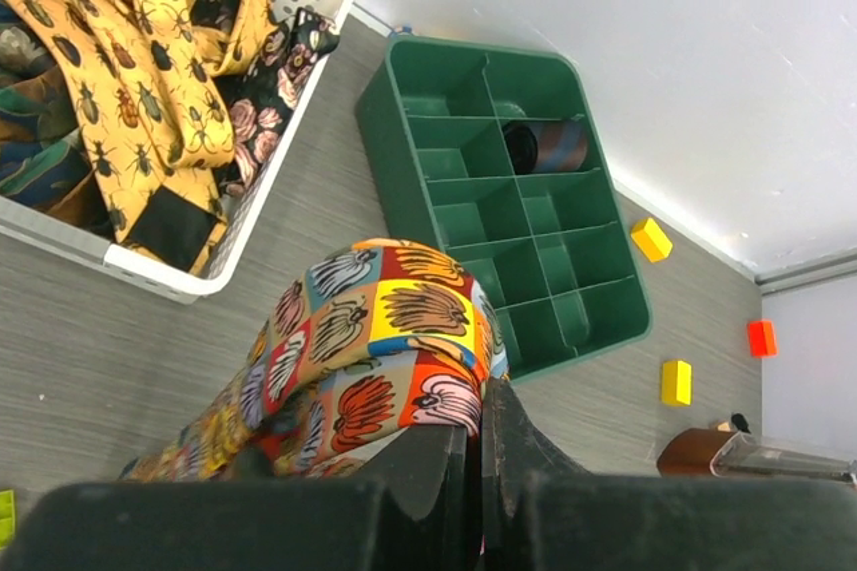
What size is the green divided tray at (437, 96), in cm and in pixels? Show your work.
True size: about 31.1 cm
Opposite edges: (451, 42), (549, 369)
Size in pixels = sqrt((549 - 451)^2 + (369 - 42)^2) = 341 px
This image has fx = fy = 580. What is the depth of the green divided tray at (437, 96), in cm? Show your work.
Distance = focal length * true size / size in pixels = 580 * 31.1 / 341 = 52.9 cm
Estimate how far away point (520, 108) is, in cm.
64.0
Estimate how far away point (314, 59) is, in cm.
41.6
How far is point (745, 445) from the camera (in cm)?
64.9
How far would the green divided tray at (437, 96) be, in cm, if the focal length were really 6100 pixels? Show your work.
Distance = focal length * true size / size in pixels = 6100 * 31.1 / 341 = 556.3 cm
